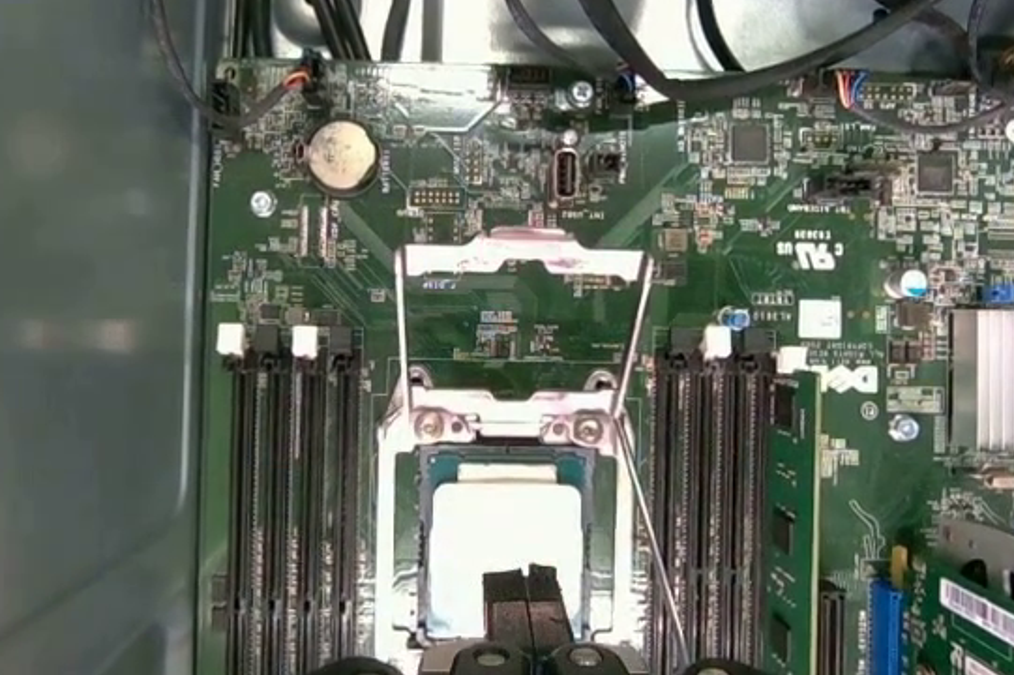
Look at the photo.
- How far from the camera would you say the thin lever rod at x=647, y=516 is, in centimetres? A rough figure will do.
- Along the camera's viewing axis, the thin lever rod at x=647, y=516 is 22 cm out.
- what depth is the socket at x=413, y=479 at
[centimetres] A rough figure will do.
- The socket at x=413, y=479 appears at a camera distance of 22 cm.
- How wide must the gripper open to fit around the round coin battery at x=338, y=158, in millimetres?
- To grasp the round coin battery at x=338, y=158, the gripper must open about 21 mm.
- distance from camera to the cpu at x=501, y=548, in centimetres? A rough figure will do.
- Measured from the camera, the cpu at x=501, y=548 is 21 cm away.
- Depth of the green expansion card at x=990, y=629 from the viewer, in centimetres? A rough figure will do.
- In camera coordinates, the green expansion card at x=990, y=629 has a depth of 18 cm.
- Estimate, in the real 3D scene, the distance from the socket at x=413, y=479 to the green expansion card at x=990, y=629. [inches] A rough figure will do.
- The straight-line distance between the socket at x=413, y=479 and the green expansion card at x=990, y=629 is 6 in.
